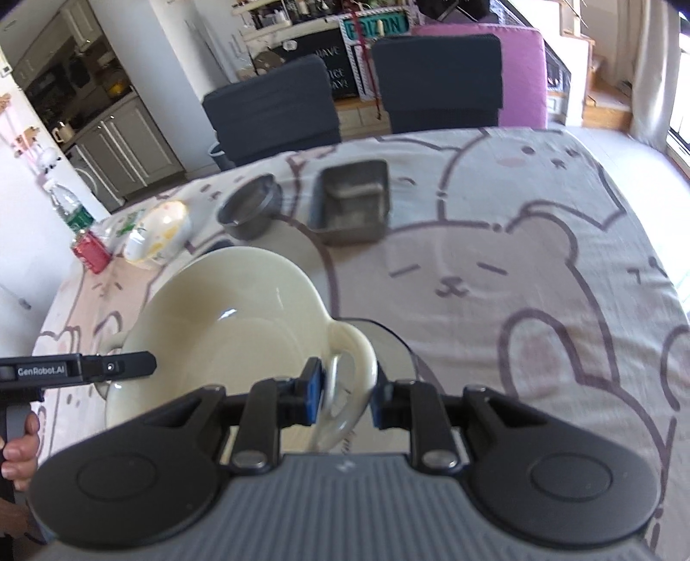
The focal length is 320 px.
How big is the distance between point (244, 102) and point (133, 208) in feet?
1.460

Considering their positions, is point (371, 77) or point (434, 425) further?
point (371, 77)

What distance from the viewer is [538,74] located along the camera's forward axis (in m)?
1.229

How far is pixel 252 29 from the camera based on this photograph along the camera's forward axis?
4.727ft

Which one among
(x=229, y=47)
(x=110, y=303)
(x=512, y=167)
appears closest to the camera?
(x=512, y=167)

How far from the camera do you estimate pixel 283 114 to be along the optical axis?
855mm

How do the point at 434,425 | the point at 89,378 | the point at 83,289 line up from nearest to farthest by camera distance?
the point at 434,425 → the point at 89,378 → the point at 83,289

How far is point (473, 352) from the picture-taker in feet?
0.961

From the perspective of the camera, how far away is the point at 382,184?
1.468 feet

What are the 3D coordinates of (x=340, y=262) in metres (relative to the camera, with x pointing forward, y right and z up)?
(0.400, -0.006, 0.038)

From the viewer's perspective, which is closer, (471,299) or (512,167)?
(471,299)

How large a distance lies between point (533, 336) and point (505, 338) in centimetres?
3.1

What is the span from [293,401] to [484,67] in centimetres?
100.8

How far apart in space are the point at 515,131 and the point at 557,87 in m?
1.825

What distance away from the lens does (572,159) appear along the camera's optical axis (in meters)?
0.406

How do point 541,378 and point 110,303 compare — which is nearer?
point 541,378

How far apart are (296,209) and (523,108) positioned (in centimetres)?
172.7

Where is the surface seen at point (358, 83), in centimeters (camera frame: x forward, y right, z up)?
(172.1, 8.7, 132.9)

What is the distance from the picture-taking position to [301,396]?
96 mm

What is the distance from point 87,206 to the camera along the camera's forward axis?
1.057 metres

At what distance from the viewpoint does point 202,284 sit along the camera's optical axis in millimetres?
191

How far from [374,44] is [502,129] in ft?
1.717

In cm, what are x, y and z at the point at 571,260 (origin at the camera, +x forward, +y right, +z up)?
(31.4, 27.2, 3.9)
